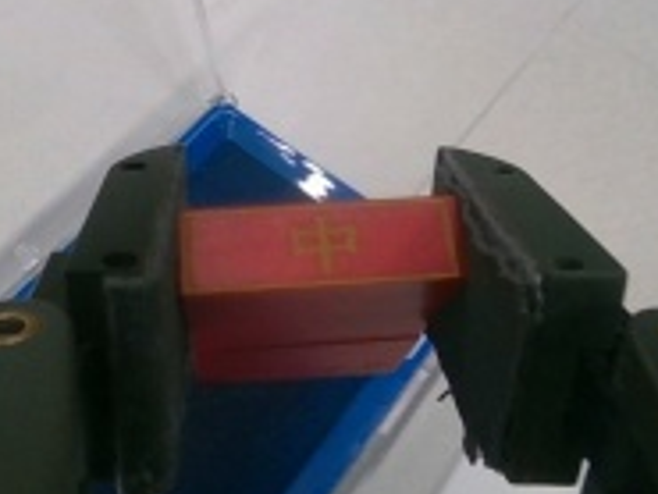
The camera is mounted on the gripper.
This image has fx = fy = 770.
Looking through the camera, the small red block at <321, 254> is about 0.098 m away.
Checking pixel <5, 40> against pixel <517, 218>, the farther from the camera turns out to be pixel <5, 40>.
Of pixel <286, 485> and pixel <37, 492>, the more distant from the viewpoint is pixel <286, 485>.
